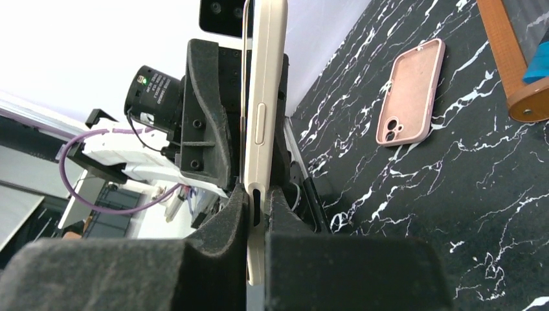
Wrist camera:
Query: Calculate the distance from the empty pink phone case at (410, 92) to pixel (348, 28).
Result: The distance is about 0.32 metres.
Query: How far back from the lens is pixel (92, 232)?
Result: About 2.21 metres from the camera.
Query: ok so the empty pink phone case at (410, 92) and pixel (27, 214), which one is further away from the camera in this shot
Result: Pixel (27, 214) is more distant.
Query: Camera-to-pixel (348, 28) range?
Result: Looks like 0.63 metres.
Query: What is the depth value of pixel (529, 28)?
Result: That's 0.27 metres.
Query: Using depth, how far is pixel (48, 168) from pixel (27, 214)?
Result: Looks like 0.47 metres.
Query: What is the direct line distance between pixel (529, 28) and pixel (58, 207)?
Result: Around 3.47 metres, point to point.
